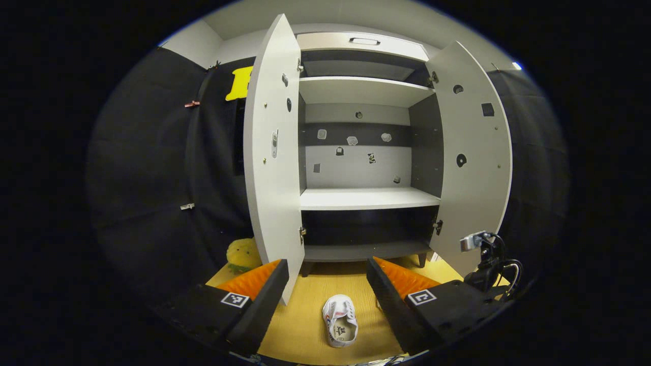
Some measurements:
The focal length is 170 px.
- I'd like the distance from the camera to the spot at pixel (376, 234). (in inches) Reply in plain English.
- From the viewpoint of this photo, the spot at pixel (376, 234) is 23.5 inches away.
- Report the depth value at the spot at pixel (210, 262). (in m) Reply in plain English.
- The estimated depth of the spot at pixel (210, 262) from the camera is 0.799 meters.
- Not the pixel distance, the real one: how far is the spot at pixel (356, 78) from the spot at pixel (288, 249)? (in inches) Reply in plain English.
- Between the spot at pixel (356, 78) and the spot at pixel (288, 249), the distance is 23.2 inches.
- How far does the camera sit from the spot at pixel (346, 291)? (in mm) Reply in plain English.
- Along the camera's viewing axis, the spot at pixel (346, 291) is 431 millimeters out.
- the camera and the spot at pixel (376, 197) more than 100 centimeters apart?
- no
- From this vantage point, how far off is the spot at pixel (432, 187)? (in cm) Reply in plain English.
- The spot at pixel (432, 187) lies at roughly 49.8 centimeters from the camera.
